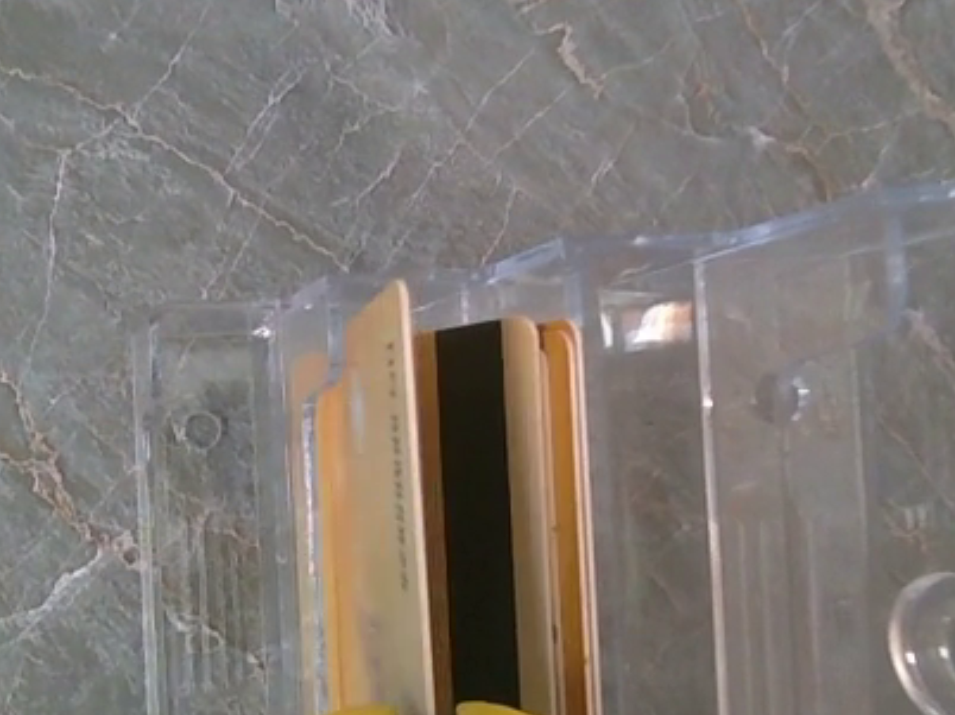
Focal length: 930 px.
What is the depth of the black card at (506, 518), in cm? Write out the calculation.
Physical span ≈ 1.2 cm
Edge pixels: (443, 523), (548, 516)
Span in the image = √((548 − 443)² + (523 − 516)²) = 105 px
Distance from the camera = focal length × physical span ÷ span in the image = 930 × 1.2 ÷ 105 = 10.6 cm
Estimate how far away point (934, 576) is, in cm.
19.8
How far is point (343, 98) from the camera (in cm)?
17.6
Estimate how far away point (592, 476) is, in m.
0.183
